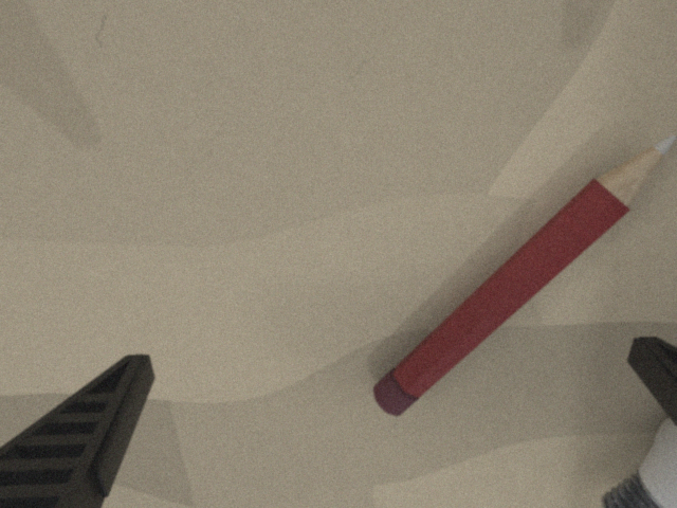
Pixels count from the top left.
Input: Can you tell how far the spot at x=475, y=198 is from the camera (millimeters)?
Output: roughly 110 mm
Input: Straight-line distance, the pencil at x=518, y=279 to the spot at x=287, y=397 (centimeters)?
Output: roughly 6.5 cm
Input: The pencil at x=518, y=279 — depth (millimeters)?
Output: roughly 114 mm
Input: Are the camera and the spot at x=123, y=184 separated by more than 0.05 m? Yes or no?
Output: yes
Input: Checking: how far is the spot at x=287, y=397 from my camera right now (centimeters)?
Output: roughly 13.7 cm
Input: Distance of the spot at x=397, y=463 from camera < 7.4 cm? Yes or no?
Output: no
